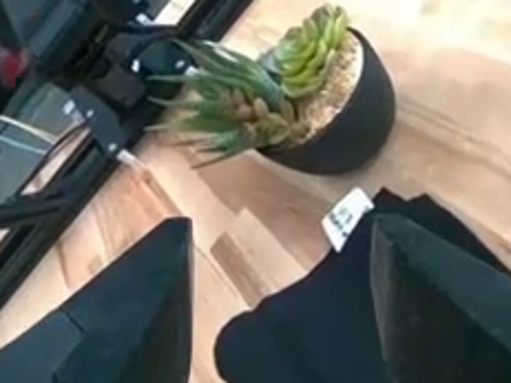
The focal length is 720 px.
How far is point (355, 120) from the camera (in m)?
0.444
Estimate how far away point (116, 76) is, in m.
0.732
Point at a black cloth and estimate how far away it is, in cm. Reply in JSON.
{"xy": [295, 346], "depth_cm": 39.9}
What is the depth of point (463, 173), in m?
0.413
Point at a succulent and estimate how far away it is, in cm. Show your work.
Position in the image: (315, 36)
Edge pixels: (286, 93), (330, 4)
Span in the image = √((330 - 286)² + (93 - 4)²) = 99 px
Real span ≈ 6.5 cm
Distance = focal length × real span / span in the image = 720 × 6.5 / 99 = 47.3 cm
